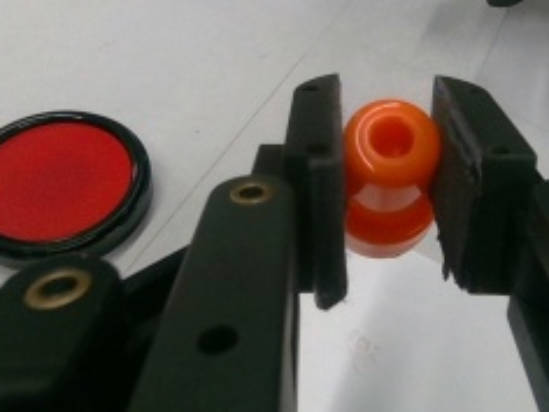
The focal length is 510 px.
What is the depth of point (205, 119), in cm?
24.0
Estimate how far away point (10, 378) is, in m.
0.048
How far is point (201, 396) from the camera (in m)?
0.047
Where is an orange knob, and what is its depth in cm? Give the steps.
Position in the image: (389, 131)
Endpoints: (391, 101), (391, 254)
Size in pixels = 254 - 101 = 153 px
True size: about 3.4 cm
Distance from the camera = focal length * true size / size in pixels = 510 * 3.4 / 153 = 11.3 cm
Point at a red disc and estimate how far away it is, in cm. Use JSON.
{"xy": [52, 185], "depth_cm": 19.2}
